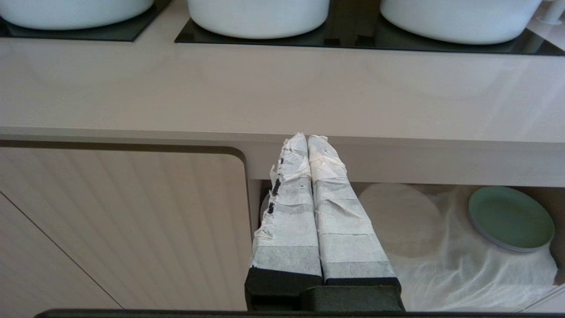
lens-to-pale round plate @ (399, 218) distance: 774 mm.
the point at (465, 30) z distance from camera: 552 mm.
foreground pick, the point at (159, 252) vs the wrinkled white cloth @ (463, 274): The point at (159, 252).
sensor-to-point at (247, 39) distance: 563 mm.
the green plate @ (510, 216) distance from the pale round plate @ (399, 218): 293 mm.
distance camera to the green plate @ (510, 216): 764 mm.
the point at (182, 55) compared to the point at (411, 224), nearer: The point at (182, 55).
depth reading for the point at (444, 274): 699 mm.
